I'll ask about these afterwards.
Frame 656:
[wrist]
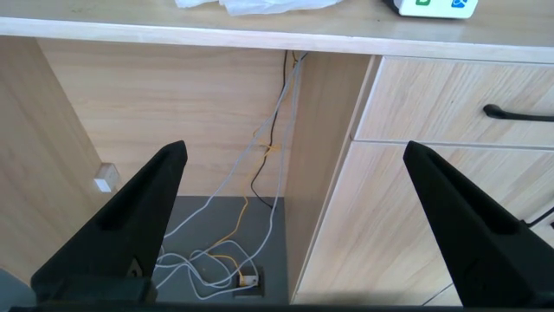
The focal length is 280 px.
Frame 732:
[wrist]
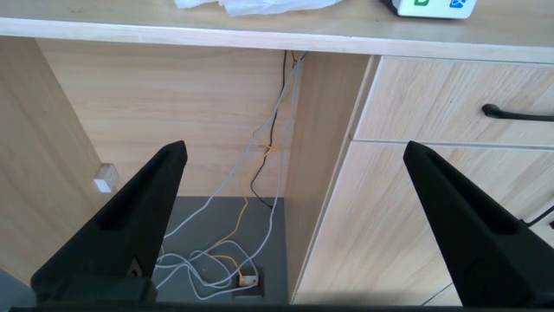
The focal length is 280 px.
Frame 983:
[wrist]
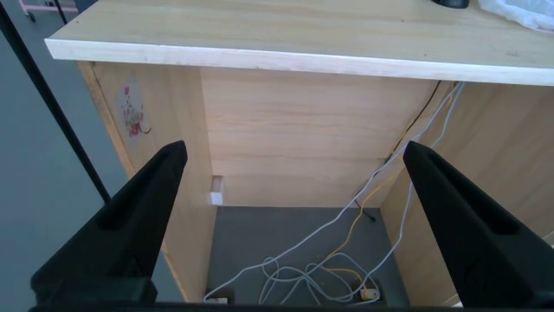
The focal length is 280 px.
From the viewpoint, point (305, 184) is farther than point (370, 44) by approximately 0.927 meters.
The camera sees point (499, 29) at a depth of 0.360 meters.
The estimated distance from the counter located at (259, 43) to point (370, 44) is 0.109 meters.
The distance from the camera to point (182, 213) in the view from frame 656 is 1.274 meters.
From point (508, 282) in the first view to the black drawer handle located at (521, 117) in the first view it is 0.392 meters.
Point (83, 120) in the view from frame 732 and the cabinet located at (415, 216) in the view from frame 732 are 1.097 meters apart.
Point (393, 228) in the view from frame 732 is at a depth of 0.598 meters.
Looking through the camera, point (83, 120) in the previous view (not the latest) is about 1.016 meters away.
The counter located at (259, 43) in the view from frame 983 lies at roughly 0.257 meters from the camera.
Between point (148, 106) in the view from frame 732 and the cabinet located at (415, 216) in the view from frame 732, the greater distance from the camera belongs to point (148, 106) in the view from frame 732.
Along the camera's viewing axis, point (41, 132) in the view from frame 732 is 0.846 meters out.
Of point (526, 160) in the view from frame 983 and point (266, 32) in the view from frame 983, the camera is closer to point (266, 32) in the view from frame 983.
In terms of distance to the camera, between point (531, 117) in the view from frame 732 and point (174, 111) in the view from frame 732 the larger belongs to point (174, 111) in the view from frame 732.
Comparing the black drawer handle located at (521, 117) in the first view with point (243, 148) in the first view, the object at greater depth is point (243, 148) in the first view.
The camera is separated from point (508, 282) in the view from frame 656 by 0.075 meters.
